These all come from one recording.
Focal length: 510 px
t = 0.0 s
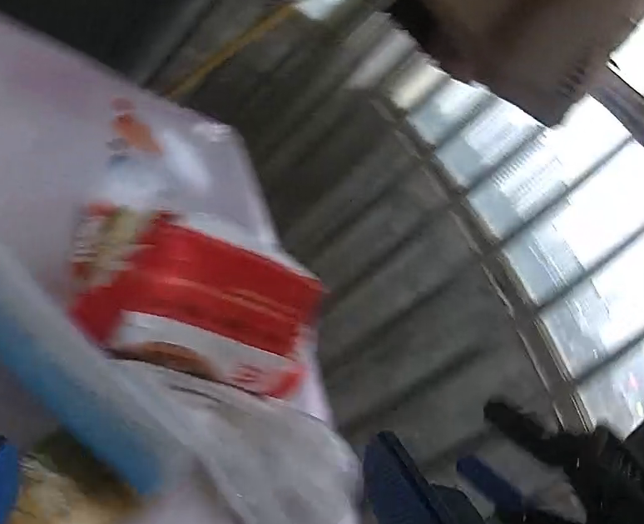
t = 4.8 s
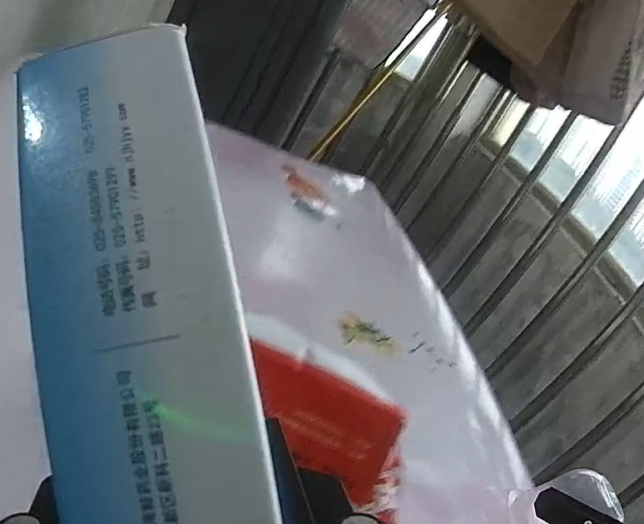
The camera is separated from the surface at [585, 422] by 0.96 m.
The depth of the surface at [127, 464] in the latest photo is 0.06 m.
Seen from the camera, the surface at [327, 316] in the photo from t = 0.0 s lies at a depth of 1.25 m.
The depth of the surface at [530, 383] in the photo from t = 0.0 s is 0.89 m.
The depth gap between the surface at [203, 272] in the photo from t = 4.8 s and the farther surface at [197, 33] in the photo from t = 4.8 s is 0.87 m.
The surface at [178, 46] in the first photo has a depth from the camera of 1.47 m.
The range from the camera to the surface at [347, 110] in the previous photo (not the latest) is 1.45 m.
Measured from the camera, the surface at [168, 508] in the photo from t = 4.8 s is 0.06 m away.
